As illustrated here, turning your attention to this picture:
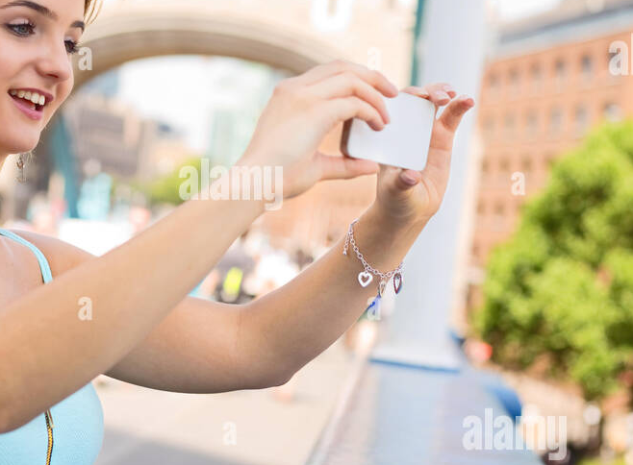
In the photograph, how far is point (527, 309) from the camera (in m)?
33.3

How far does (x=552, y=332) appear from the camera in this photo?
32.8 meters

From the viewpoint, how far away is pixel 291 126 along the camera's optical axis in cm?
108

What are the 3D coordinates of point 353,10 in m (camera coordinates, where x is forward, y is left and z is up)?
(27.22, -0.87, 5.29)

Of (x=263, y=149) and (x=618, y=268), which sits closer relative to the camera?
(x=263, y=149)

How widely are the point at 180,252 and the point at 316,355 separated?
634 mm

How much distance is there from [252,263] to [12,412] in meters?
12.8

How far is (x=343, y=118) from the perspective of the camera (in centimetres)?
113

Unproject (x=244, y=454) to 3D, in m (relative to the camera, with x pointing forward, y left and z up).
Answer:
(7.50, 0.47, -1.47)

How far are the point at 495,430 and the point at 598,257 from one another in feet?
103

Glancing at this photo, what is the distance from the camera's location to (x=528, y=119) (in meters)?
59.7

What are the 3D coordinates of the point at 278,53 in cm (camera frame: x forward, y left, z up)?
(2694, 90, 424)

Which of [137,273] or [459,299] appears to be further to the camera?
[459,299]

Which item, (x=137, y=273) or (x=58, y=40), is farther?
(x=58, y=40)

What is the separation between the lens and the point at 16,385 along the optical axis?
0.96 metres

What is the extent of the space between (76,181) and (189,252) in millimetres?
51747

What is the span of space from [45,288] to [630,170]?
1325 inches

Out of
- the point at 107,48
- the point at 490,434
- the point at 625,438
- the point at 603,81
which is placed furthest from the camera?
the point at 603,81

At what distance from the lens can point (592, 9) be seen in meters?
66.3

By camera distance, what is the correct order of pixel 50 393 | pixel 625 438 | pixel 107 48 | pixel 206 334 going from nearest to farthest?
1. pixel 50 393
2. pixel 206 334
3. pixel 107 48
4. pixel 625 438

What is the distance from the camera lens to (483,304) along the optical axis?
36.0 meters

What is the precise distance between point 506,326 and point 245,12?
13473mm

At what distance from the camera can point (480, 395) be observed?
4.36 m
